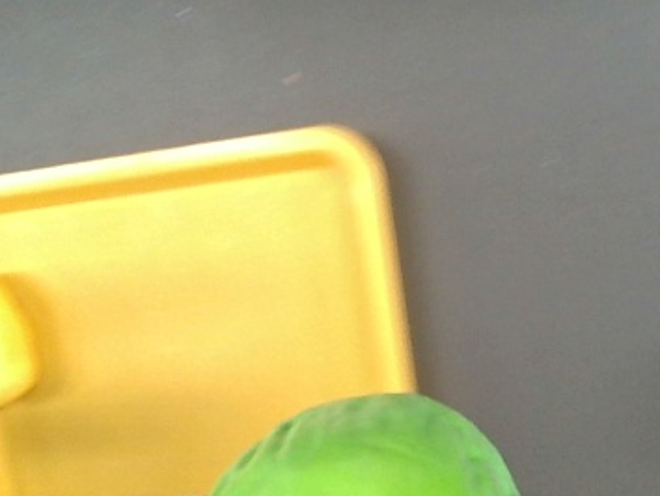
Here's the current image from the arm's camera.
(1) Is the spot at (541, 194) less than 70 centimetres out from the lens?
1: No
2: Yes
Solution: 2
(2) In this picture, how far from the camera is the spot at (191, 450)?
1: 51.4 centimetres
2: 93.0 centimetres
Solution: 1
(3) Range to the spot at (71, 202)?
1: 51.1 centimetres
2: 32.4 centimetres
Solution: 1
(4) From the camera, how far is the spot at (351, 319)?
1: 95.8 centimetres
2: 48.1 centimetres
Solution: 2
(5) the depth at the spot at (8, 407)?
1: 90.4 centimetres
2: 53.8 centimetres
Solution: 2
(6) How far away does the spot at (364, 368) sit from the point where this was shot?
1: 48.3 centimetres
2: 258.9 centimetres
3: 84.5 centimetres
4: 147.9 centimetres
Solution: 1
